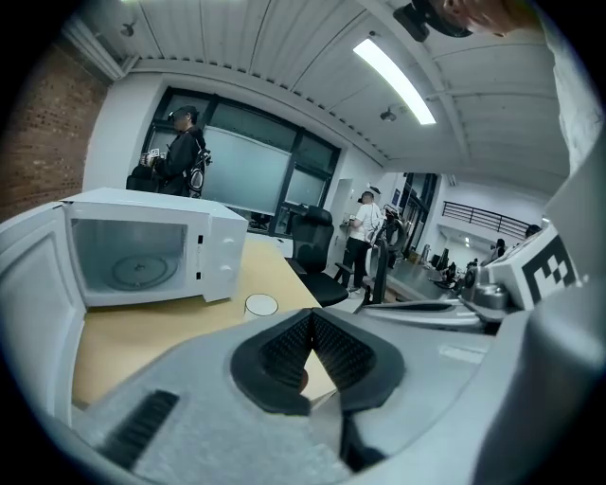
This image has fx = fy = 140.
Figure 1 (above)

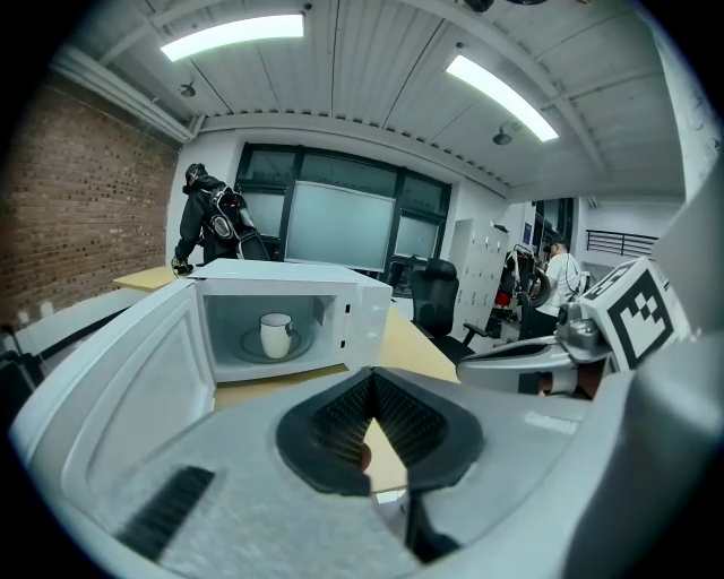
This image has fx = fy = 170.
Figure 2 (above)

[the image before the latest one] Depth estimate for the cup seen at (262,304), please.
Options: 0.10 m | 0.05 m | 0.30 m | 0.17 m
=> 0.30 m
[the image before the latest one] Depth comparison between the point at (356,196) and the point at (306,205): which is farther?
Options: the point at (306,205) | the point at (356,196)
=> the point at (306,205)
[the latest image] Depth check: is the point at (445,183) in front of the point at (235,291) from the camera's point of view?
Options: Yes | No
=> No
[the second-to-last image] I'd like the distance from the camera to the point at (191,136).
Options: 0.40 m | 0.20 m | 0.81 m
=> 0.81 m
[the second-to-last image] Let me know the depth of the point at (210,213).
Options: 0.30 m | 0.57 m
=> 0.30 m
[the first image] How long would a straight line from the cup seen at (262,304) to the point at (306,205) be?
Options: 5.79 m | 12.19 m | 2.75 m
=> 2.75 m
